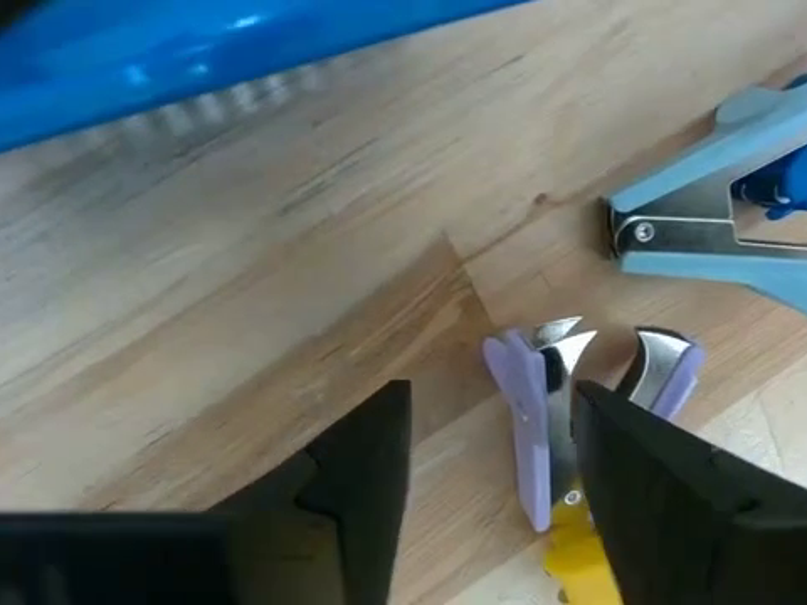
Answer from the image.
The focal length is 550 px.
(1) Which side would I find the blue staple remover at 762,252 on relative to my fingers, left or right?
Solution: right
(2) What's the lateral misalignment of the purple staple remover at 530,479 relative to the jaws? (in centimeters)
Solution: 0.9 centimetres to the right
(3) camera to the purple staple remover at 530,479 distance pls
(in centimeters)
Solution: 12.4 centimetres
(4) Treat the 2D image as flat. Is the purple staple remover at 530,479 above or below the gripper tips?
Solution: below
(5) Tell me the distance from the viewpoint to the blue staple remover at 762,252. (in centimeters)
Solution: 11.9 centimetres
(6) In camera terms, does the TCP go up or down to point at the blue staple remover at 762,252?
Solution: up
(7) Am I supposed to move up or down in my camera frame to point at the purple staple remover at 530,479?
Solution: down
